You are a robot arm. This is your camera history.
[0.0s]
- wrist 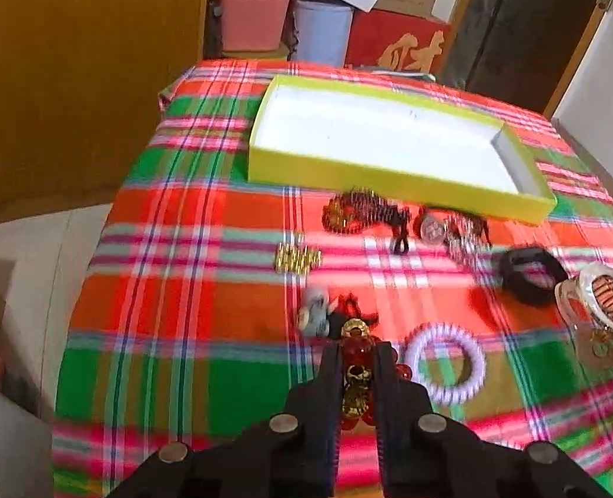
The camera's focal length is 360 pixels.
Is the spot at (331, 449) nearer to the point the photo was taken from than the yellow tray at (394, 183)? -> yes
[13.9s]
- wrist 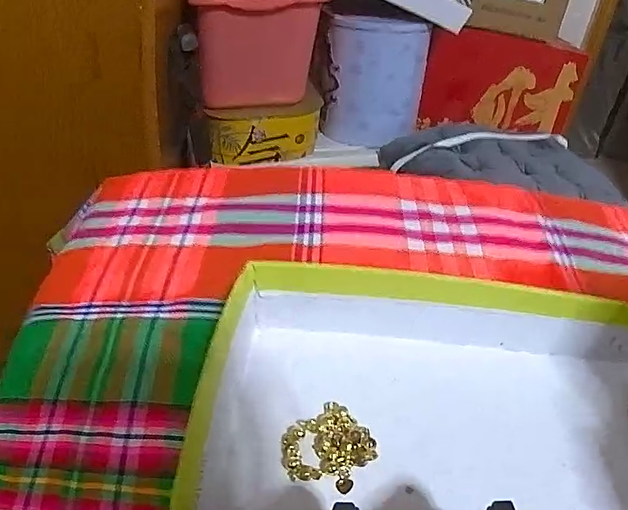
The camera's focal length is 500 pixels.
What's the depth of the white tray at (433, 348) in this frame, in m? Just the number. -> 0.192
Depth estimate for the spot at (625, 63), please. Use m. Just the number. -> 1.395
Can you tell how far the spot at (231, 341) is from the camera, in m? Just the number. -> 0.166
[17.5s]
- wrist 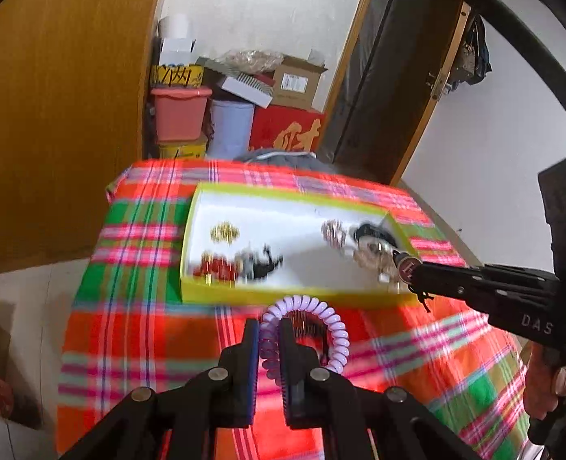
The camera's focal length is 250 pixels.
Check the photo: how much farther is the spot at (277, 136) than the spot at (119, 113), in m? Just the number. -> 0.679
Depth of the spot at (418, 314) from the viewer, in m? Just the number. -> 0.261
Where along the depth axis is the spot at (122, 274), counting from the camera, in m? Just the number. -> 0.199
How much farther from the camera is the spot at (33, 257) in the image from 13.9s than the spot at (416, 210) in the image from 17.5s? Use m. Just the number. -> 0.132
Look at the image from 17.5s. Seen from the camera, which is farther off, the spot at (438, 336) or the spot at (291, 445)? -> spot at (438, 336)
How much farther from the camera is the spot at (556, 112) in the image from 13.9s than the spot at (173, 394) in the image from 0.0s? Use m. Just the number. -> 0.887
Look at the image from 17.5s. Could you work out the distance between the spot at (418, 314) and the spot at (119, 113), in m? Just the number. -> 0.745
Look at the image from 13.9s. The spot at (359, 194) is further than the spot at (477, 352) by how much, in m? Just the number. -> 0.091
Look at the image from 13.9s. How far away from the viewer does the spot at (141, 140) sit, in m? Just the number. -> 0.580
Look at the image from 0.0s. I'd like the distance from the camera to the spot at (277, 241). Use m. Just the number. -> 0.247
